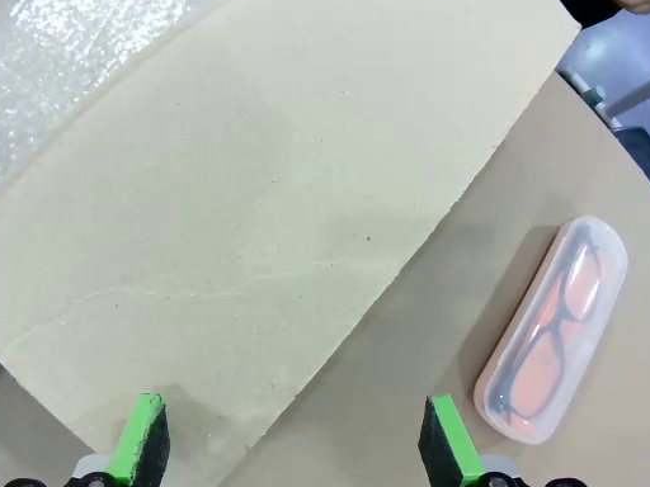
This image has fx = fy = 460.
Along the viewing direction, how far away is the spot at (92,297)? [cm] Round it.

~13cm.

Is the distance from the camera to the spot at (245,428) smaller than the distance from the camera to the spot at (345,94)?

Yep.

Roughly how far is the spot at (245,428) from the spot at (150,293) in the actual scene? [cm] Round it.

~5cm.

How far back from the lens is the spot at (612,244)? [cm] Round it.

~29cm.

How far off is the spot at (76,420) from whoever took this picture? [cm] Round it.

~12cm.

